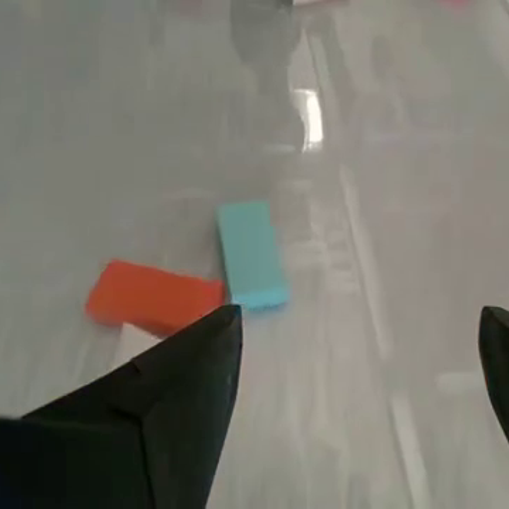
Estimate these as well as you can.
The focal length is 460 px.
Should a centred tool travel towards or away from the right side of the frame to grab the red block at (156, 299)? away from
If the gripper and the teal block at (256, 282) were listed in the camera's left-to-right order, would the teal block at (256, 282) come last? no
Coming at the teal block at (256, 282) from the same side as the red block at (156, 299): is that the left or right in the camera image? left
